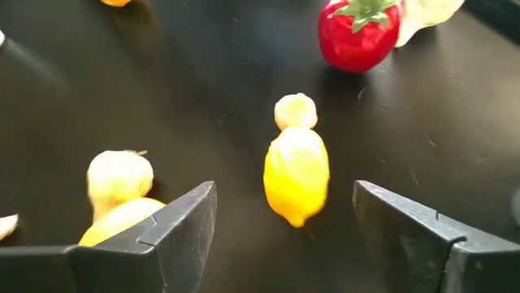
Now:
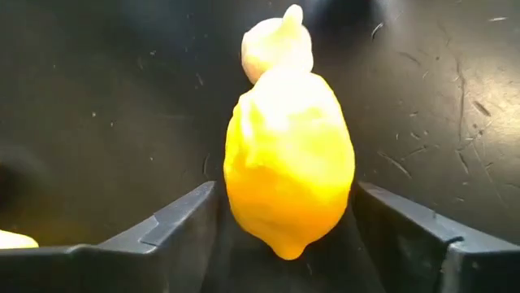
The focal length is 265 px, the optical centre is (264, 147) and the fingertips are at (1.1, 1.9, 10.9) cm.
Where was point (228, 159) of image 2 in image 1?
[265, 175]
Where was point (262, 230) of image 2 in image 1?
[281, 212]
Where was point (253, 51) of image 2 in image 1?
[280, 115]
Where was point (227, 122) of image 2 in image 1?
[265, 154]
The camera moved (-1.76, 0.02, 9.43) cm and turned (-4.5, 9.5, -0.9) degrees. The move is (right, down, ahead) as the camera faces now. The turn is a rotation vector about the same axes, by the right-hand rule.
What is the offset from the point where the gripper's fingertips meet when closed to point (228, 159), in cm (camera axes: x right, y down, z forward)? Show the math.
Same point in image 1: (265, 175)
Lens distortion: small
With the camera's turn undone = (265, 175) rotated by (4.5, -9.5, 0.9) degrees = (220, 154)
Disparity in x = 220 - 228 = -8 px, too small to triangulate
Depth by eye ≈ 9.2 cm
Right of the camera = (x - centre x) · depth / focal length = (228 - 264) · 9.2 / 265 = -1.2 cm
Down from the camera = (y - centre y) · depth / focal length = (159 - 147) · 9.2 / 265 = 0.4 cm
From the fingertips = (right, down, depth) - fingertips = (-1.2, 0.4, 9.2) - (1.1, 1.9, 10.9) = (-2.3, -1.5, -1.7) cm
Between the fingers? no
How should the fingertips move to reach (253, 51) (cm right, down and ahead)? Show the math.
Same point in image 1: (280, 115)
Lens distortion: small
With the camera's turn undone = (280, 115) rotated by (4.5, -9.5, 0.9) degrees = (237, 93)
Disparity in y = 93 - 51 = 42 px
Pixels from centre = 93 - 147 = -54 px
Depth = (focal length · move down - pixels from centre · move ahead) / disparity = (265 · 0.02 - (-54) · 9.43) / 42 = (5.3 - (-509.22)) / 42 = 514.52 / 42 = 12.3 cm
Right of the camera = (x - centre x) · depth / focal length = (253 - 264) · 12.3 / 265 = -0.5 cm
Down from the camera = (y - centre y) · depth / focal length = (51 - 147) · 12.3 / 265 = -4.5 cm
From the fingertips = (right, down, depth) - fingertips = (-0.5, -4.5, 12.3) - (1.1, 1.9, 10.9) = (-1.6, -6.4, 1.4) cm
Between the fingers? no
